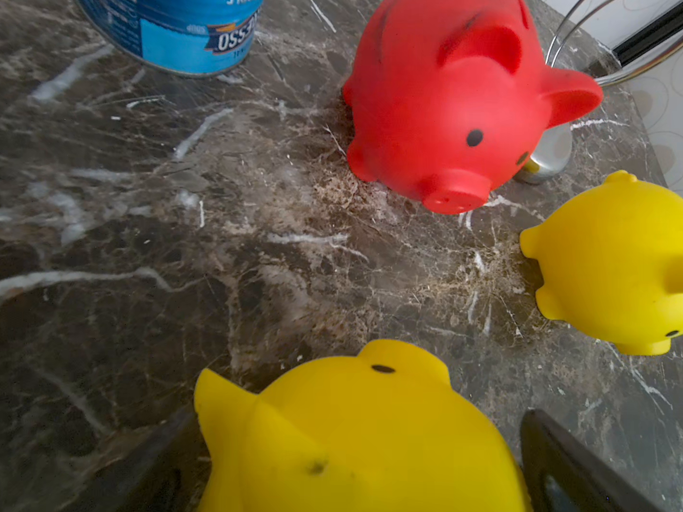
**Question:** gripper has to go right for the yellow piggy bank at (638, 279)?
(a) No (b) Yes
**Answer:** (b)

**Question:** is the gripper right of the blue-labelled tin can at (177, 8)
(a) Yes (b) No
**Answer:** (a)

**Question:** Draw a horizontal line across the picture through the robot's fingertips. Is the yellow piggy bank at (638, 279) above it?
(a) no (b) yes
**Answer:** (b)

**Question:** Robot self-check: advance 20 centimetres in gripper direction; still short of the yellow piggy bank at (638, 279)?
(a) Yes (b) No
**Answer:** (b)

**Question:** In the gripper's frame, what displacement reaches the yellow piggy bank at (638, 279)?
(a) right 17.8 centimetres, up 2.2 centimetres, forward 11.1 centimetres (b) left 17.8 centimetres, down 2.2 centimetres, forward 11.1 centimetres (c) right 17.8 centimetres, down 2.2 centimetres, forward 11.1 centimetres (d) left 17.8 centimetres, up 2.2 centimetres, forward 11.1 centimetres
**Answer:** (c)

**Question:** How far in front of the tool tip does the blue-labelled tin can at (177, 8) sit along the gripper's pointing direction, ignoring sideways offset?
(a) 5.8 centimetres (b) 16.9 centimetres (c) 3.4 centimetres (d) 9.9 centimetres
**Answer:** (d)

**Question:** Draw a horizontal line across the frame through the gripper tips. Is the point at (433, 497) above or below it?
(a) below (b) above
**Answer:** (a)

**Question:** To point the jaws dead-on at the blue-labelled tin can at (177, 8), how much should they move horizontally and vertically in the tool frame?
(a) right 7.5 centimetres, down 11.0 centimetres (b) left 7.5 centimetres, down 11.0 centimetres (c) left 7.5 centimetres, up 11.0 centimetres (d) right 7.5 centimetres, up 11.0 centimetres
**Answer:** (c)

